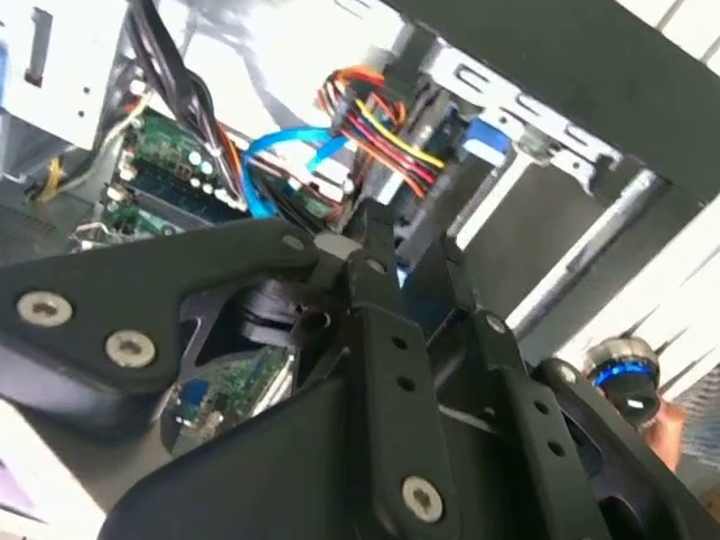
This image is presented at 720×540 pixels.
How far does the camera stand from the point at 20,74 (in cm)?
19.1

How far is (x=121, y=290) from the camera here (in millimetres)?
76

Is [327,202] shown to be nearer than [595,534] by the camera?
No

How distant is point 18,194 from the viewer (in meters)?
0.369

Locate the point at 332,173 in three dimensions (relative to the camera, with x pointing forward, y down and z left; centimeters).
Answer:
(37.9, -7.0, 2.0)

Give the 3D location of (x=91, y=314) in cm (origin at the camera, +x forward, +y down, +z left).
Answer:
(7.0, 0.6, 3.6)

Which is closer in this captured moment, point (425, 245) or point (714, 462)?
point (425, 245)

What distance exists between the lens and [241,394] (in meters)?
0.491

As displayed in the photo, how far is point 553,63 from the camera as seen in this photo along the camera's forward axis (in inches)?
6.60

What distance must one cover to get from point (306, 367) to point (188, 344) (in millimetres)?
28

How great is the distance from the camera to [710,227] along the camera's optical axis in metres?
0.391

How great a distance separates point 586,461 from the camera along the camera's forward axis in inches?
4.07

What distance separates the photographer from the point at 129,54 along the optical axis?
0.262 meters

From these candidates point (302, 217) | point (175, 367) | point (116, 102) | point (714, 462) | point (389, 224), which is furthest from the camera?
point (714, 462)

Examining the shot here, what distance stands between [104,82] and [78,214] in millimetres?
225

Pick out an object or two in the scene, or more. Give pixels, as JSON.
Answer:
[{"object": "blue cable", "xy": [290, 135]}]

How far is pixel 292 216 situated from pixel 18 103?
0.498ft

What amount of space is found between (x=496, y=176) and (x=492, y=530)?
0.166 meters
